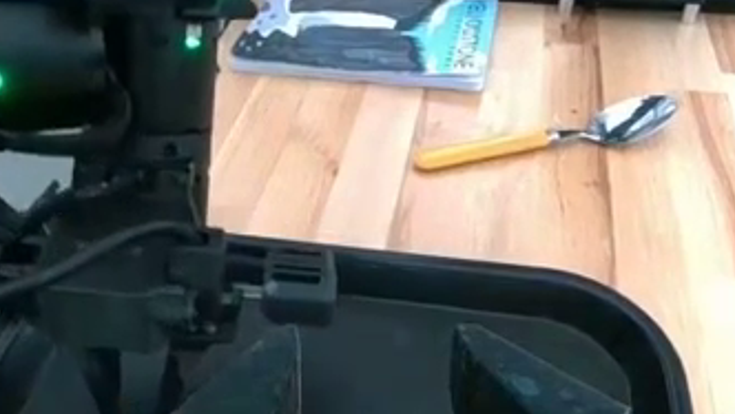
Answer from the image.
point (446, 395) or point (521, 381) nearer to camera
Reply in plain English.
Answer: Point (521, 381) is nearer.
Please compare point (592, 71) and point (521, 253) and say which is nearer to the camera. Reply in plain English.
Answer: Point (521, 253) is nearer the lens.
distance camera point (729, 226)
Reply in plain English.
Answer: It's about 18.5 inches away.
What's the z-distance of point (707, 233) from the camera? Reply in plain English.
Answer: That's 18.4 inches.
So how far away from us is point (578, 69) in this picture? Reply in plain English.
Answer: About 23.9 inches from the camera.
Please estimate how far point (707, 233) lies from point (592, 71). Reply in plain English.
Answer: I'd say 7.5 inches.
